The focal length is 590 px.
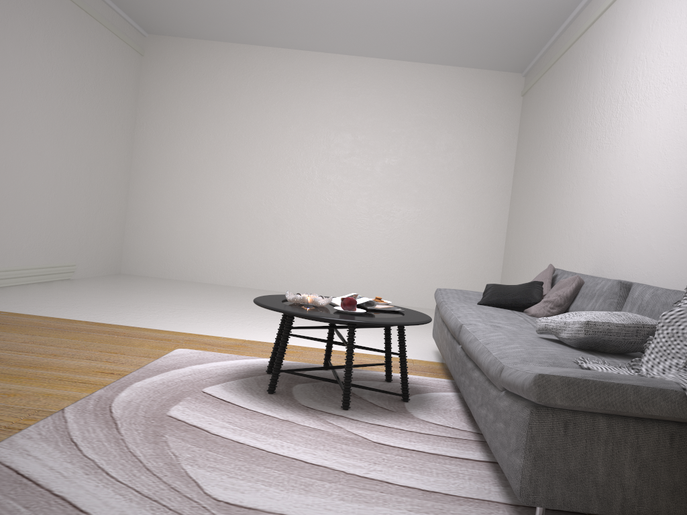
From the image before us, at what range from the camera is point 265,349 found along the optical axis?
399 cm

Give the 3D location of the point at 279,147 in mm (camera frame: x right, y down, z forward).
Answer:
(-1169, -1476, 7904)

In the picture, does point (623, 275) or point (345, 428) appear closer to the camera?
point (345, 428)

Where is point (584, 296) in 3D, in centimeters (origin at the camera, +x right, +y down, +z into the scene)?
(131, 23, 359)

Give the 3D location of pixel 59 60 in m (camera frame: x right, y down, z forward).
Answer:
(-3.11, -2.00, 6.01)

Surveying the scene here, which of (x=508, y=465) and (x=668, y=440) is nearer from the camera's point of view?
(x=668, y=440)

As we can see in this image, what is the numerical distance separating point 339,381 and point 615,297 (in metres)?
1.54

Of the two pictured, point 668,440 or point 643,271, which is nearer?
point 668,440

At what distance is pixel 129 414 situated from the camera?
2380 mm

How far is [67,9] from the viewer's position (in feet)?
19.8

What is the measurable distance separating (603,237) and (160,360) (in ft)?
10.4

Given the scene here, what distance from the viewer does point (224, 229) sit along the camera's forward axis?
7.95 m

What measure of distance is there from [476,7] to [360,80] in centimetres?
233

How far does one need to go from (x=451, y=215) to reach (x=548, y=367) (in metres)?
6.09

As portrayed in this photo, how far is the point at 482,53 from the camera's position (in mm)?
7206

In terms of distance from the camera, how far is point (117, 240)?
25.6 ft

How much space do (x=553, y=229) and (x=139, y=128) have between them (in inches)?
218

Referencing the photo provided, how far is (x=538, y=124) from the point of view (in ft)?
22.3

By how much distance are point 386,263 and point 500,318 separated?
179 inches

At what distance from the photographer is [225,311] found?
18.4ft

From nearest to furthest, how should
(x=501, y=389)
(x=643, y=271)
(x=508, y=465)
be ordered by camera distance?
(x=508, y=465) < (x=501, y=389) < (x=643, y=271)

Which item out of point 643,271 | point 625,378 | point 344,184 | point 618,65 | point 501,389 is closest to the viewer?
point 625,378

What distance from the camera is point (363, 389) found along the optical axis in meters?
3.18
